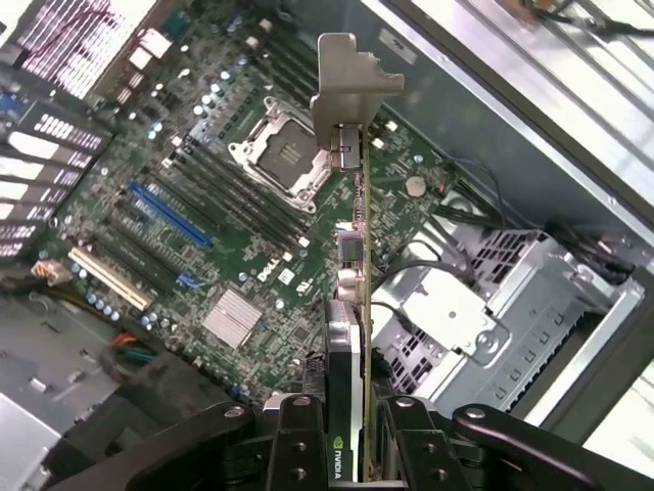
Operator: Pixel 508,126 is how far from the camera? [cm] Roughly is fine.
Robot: 25 centimeters
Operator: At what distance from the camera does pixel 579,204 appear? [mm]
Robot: 275 millimeters
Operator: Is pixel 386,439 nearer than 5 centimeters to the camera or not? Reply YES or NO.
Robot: NO
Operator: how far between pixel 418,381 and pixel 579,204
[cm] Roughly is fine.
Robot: 18 centimeters
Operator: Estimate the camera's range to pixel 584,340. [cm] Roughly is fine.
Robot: 31 centimeters
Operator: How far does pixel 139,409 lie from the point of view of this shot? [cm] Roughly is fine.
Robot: 28 centimeters
